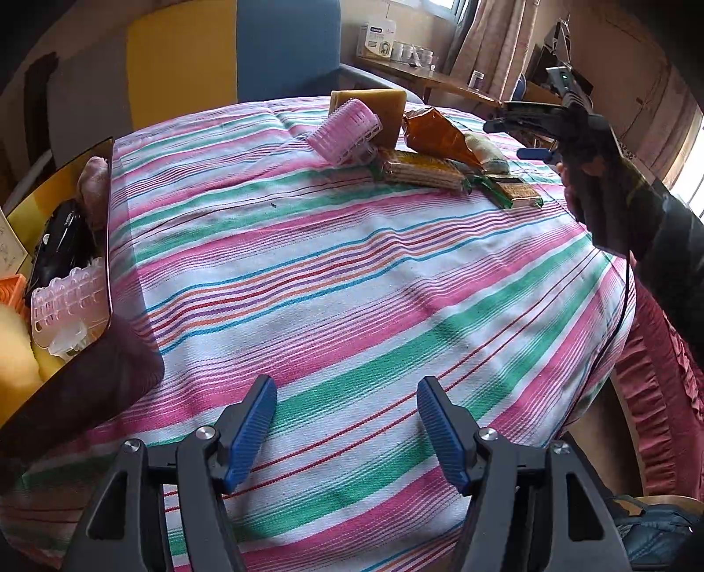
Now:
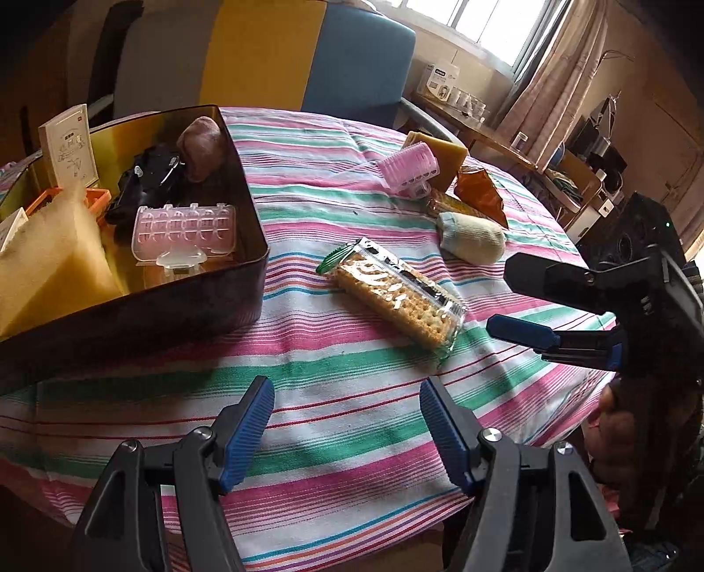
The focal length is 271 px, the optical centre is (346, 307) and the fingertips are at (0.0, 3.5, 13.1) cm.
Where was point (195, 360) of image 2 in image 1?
[111, 440]
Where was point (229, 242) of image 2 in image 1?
[106, 304]
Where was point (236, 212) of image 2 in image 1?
[107, 265]
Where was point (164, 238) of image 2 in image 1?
[54, 319]
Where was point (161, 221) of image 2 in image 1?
[49, 301]
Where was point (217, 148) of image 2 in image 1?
[105, 187]
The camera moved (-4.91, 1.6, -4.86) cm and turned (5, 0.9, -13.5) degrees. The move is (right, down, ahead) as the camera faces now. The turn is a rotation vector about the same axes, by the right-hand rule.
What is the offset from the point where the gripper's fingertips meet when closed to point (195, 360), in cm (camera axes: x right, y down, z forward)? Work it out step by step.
Match in image 1: (111, 440)
Lens distortion: too large to triangulate
Depth by eye ≈ 12.5 cm
Right of the camera ≈ -8.0 cm
Down from the camera ≈ 2.8 cm
Offset = (right, down, depth) - fingertips = (-8.0, 2.8, 12.5) - (0.0, 3.5, 13.1) = (-8.0, -0.7, -0.6) cm
Would closing now pinch that exact spot? no
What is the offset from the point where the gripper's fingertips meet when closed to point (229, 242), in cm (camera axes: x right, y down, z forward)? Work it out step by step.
Match in image 1: (106, 304)
Lens distortion: too large to triangulate
Depth by eye ≈ 13.9 cm
Right of the camera ≈ -6.6 cm
Down from the camera ≈ -3.6 cm
Offset = (right, down, depth) - fingertips = (-6.6, -3.6, 13.9) - (0.0, 3.5, 13.1) = (-6.6, -7.1, 0.8) cm
Would closing now pinch that exact spot? no
